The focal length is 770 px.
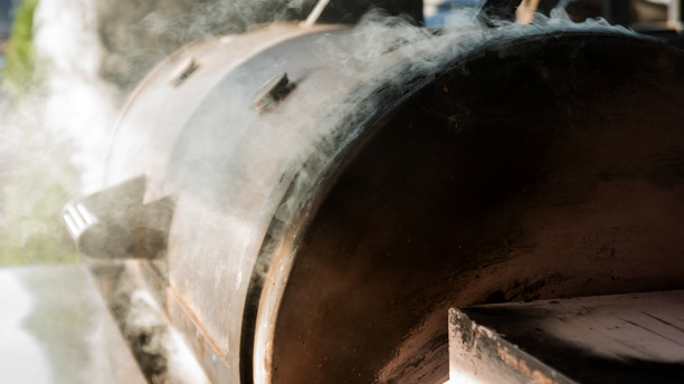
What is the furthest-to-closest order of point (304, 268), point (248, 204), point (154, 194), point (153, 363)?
point (153, 363), point (154, 194), point (248, 204), point (304, 268)

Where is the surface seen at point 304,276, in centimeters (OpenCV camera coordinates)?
(-7, 17, 151)

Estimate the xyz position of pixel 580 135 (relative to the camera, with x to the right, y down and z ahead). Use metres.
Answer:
(0.50, -0.12, 1.61)

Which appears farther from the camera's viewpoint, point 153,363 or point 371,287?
point 153,363

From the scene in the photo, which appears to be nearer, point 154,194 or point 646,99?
point 646,99

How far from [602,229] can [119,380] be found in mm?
1477

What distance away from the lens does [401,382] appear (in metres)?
1.65

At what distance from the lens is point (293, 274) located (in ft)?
4.94

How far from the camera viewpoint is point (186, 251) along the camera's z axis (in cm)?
214

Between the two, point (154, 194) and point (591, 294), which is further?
point (154, 194)

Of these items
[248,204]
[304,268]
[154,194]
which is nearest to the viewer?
[304,268]

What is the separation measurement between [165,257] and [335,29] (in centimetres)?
90

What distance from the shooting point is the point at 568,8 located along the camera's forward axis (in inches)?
322

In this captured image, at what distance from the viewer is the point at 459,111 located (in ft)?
5.05

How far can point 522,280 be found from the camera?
162 cm

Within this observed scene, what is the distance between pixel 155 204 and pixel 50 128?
6.30 ft

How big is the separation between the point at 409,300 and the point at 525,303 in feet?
0.77

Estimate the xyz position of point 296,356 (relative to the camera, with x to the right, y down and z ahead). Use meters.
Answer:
(-0.09, 0.33, 1.56)

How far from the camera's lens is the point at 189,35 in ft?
11.9

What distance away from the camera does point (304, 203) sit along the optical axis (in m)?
1.53

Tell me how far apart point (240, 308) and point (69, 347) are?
1.20 metres

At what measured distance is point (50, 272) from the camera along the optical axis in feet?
11.5

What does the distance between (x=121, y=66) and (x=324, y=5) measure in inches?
49.8
